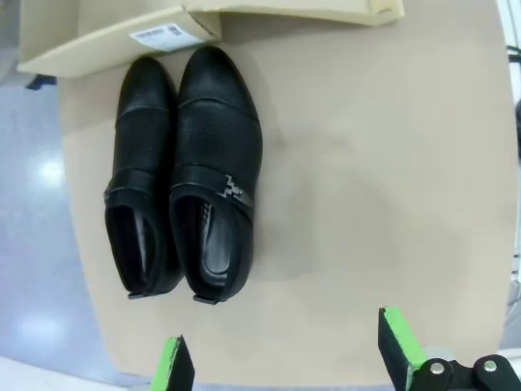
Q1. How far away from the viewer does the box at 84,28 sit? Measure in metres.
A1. Roughly 0.40 metres

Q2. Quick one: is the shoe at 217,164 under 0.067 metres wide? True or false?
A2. False

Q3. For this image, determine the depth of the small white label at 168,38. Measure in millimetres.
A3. Roughly 329 millimetres

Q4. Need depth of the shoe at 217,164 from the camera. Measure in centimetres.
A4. Roughly 35 centimetres

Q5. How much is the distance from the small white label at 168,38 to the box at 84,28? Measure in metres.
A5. Roughly 0.19 metres

